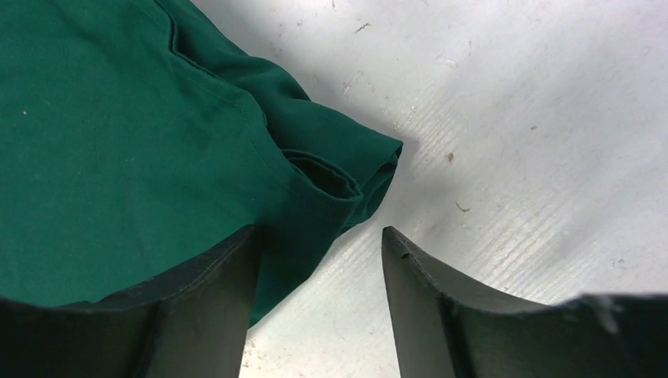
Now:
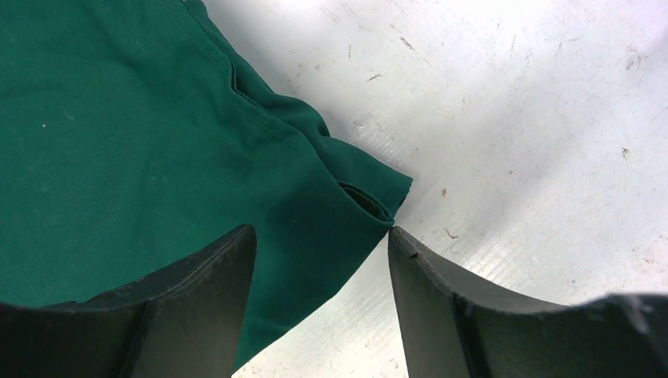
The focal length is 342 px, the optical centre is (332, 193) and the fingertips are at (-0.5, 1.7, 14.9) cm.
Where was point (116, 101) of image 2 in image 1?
[85, 81]
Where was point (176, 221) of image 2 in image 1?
[147, 203]
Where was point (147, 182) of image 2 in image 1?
[122, 164]
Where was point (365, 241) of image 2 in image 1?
[326, 221]
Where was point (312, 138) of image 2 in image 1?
[265, 100]
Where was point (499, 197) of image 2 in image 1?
[519, 159]
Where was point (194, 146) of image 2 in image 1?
[157, 120]
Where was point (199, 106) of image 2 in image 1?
[157, 76]
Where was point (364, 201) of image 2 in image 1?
[322, 172]
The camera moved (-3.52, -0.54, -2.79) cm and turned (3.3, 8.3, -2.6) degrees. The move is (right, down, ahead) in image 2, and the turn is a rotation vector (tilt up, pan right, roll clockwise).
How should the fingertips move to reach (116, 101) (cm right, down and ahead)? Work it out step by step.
Same point in image 1: (85, 81)
Lens distortion: small
Without the rotation = (85, 81) rotated by (-3.3, -8.3, 2.6) degrees = (12, 76)
Parallax in x = 12 - 116 = -104 px
Pixels from centre = 12 - 332 = -320 px
Depth = (focal length * move right - pixels from centre * move ahead) / parallax = (342 * (-3.52) - (-320) * (-2.79)) / (-104) = (-1203.84 - 892.8) / (-104) = -2096.64 / (-104) = 20.2 cm
Right of the camera = (x - centre x) * depth / focal length = (116 - 332) * 20.2 / 342 = -12.8 cm
Down from the camera = (y - centre y) * depth / focal length = (101 - 193) * 20.2 / 342 = -5.4 cm
From the fingertips = (right, down, depth) - fingertips = (-12.8, -5.4, 20.2) - (-0.5, 1.7, 14.9) = (-12.3, -7.1, 5.3) cm
Between the fingers? no
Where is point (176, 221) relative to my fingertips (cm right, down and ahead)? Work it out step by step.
Same point in image 1: (147, 203)
Lens distortion: small
Without the rotation = (147, 203) rotated by (-3.3, -8.3, 2.6) degrees = (76, 214)
Parallax in x = 76 - 176 = -100 px
Pixels from centre = 76 - 332 = -256 px
Depth = (focal length * move right - pixels from centre * move ahead) / parallax = (342 * (-3.52) - (-256) * (-2.79)) / (-100) = (-1203.84 - 714.24) / (-100) = -1918.08 / (-100) = 19.2 cm
Right of the camera = (x - centre x) * depth / focal length = (176 - 332) * 19.2 / 342 = -8.8 cm
Down from the camera = (y - centre y) * depth / focal length = (221 - 193) * 19.2 / 342 = 1.6 cm
From the fingertips = (right, down, depth) - fingertips = (-8.8, 1.6, 19.2) - (-0.5, 1.7, 14.9) = (-8.3, -0.1, 4.3) cm
Between the fingers? no
